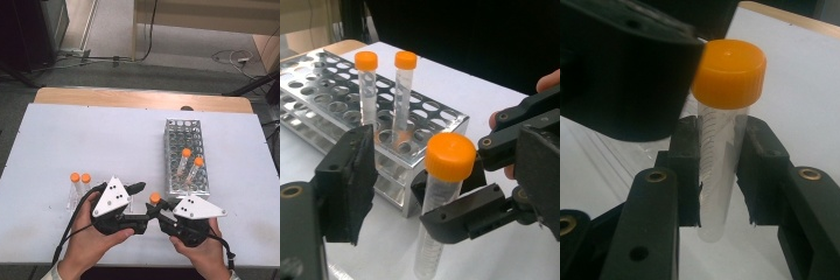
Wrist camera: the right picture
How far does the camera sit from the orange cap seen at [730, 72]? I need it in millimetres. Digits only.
61
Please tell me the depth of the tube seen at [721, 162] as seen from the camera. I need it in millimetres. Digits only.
88
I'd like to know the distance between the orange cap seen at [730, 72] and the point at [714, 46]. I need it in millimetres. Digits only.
12
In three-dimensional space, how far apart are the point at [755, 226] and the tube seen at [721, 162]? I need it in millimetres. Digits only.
128
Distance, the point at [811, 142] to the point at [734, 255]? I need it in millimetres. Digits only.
141
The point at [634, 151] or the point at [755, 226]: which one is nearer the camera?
point at [755, 226]
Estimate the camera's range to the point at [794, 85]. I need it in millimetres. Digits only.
328
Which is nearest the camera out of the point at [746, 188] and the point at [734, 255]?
point at [746, 188]
